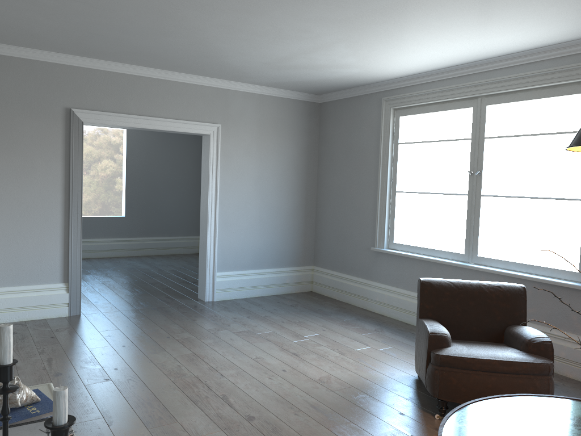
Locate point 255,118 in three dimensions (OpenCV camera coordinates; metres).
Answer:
(-0.46, -1.24, 6.49)

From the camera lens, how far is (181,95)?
593 cm

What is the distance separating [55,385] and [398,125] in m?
4.33

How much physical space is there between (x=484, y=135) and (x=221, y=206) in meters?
3.17

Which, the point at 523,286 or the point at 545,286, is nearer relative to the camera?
the point at 523,286

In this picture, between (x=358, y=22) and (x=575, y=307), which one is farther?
(x=575, y=307)

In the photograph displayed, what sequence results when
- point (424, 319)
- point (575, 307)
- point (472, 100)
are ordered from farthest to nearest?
point (472, 100), point (575, 307), point (424, 319)

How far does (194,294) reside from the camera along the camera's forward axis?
261 inches

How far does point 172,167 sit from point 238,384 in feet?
23.1

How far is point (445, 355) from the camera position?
3.24 m

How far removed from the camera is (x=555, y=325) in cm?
427

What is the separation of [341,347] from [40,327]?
9.63 feet

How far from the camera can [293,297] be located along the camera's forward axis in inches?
264

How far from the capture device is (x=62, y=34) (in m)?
4.46

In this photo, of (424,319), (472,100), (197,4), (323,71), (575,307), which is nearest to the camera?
(197,4)

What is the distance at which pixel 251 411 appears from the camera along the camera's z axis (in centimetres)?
329

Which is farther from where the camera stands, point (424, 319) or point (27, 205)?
point (27, 205)

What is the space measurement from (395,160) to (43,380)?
4173 mm

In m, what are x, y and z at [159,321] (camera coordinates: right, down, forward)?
(-1.39, 1.13, 5.31)

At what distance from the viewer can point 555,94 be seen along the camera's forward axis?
4306mm

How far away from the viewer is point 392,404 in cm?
348

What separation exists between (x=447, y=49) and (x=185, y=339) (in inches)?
140

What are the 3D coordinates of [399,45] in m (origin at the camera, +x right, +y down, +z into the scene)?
(0.95, -1.47, 4.39)
